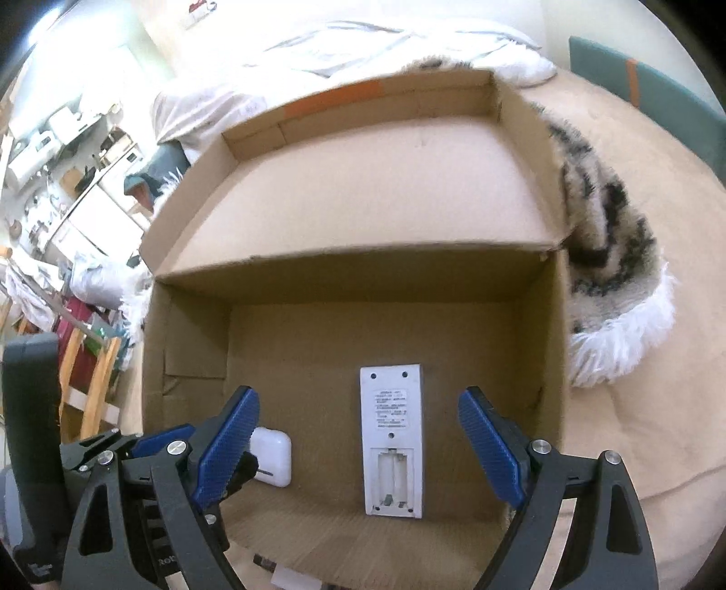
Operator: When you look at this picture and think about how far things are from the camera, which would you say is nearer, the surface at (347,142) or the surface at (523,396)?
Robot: the surface at (523,396)
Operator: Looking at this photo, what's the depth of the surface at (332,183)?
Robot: 6.5 in
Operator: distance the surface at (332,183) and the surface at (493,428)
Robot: 6.4 in
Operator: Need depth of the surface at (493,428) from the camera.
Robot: 3.1 in
